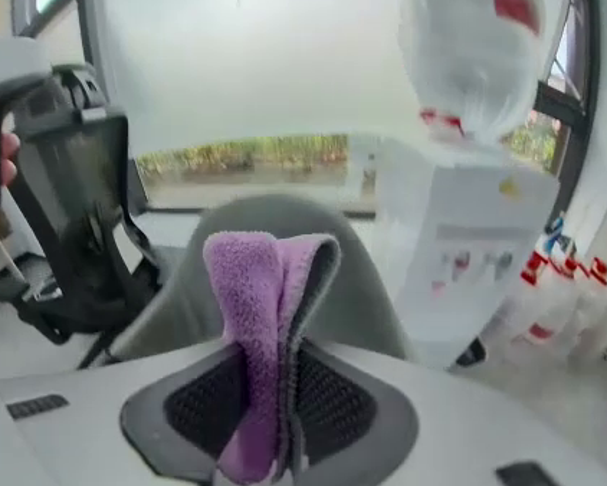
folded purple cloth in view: True
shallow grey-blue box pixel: Can't see any shallow grey-blue box
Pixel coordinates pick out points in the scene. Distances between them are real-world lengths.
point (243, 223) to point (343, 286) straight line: 17 cm
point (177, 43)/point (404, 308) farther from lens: Point (177, 43)
